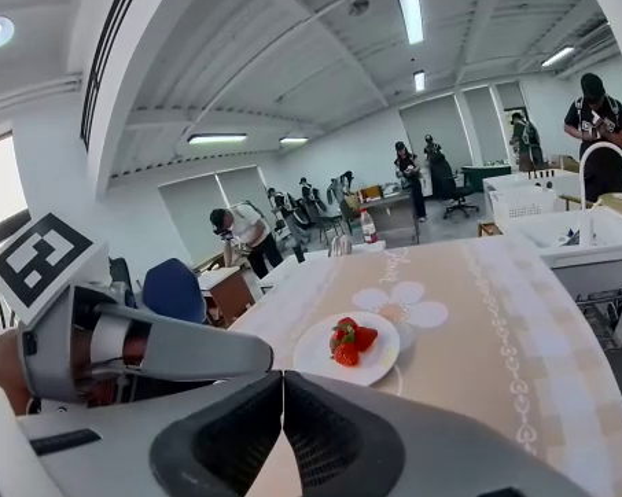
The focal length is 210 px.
The range from the camera to point x=462, y=162 is 4059 mm.
From where the picture was taken, the plate at x=348, y=348 is about 247 mm away.
Looking through the camera, point x=295, y=84 is about 2877 mm away.
The picture puts point x=468, y=273 at a depth of 338 mm.
Comparing how far point x=335, y=316 and point x=191, y=85 are from the camera, the farther is point x=191, y=85.
The segment joining point x=271, y=335 and the plate at x=348, y=348 has a length of 180 mm.
